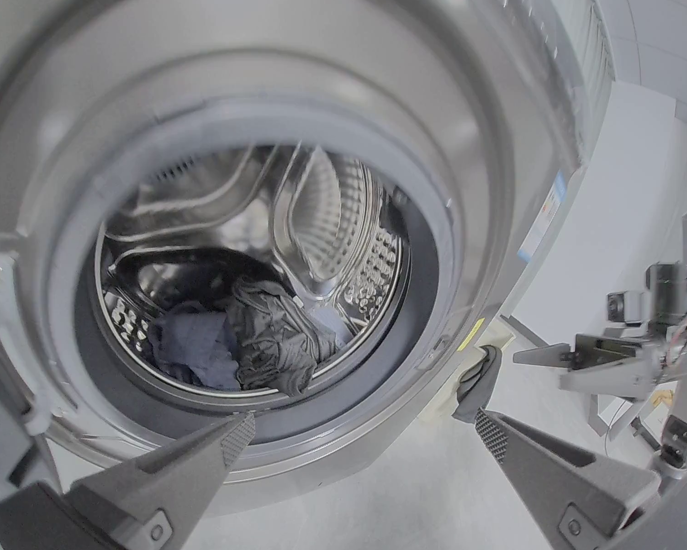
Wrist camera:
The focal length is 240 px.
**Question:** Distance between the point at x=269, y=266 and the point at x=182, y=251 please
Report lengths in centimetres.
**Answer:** 15.6 cm

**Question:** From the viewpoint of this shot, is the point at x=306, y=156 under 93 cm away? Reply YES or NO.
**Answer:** YES

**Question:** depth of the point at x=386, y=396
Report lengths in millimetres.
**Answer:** 286 mm

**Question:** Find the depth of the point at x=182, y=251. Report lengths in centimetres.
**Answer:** 35.5 cm

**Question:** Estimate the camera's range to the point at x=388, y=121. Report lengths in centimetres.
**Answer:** 11.3 cm

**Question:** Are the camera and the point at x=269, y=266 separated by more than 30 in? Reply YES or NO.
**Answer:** NO

